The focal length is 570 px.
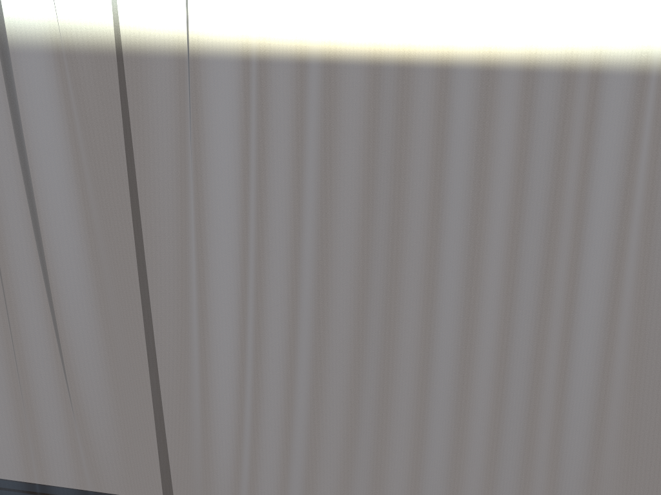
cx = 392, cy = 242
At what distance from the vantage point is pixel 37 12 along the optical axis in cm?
104

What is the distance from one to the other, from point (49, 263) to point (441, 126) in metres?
0.82

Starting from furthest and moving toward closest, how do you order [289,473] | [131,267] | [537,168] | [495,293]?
[289,473]
[131,267]
[495,293]
[537,168]

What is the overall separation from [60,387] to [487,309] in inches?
38.8

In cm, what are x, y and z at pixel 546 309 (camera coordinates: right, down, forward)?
(28, 12, 105)

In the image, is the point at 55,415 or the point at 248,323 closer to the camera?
the point at 248,323

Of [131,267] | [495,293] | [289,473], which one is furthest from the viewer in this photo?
[289,473]

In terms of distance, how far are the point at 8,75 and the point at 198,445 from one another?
82cm

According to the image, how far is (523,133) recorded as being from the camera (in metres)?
1.02

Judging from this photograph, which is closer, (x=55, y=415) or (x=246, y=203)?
(x=246, y=203)

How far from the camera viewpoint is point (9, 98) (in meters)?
1.03

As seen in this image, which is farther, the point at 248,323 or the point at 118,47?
the point at 248,323

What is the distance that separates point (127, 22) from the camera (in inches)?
39.6

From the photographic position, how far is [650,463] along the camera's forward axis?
3.73 feet

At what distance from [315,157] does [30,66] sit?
55cm

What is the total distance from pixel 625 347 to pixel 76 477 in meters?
1.28

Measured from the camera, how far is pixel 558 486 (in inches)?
47.1

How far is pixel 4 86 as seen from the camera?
1.10 m

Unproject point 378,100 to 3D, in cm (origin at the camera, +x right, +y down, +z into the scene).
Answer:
(-3, -25, 102)

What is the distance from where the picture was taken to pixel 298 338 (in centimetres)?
119

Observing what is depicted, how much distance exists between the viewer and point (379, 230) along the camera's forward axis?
107 cm

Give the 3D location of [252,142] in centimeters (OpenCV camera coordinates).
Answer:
(-26, -19, 106)

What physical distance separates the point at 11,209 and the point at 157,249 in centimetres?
32
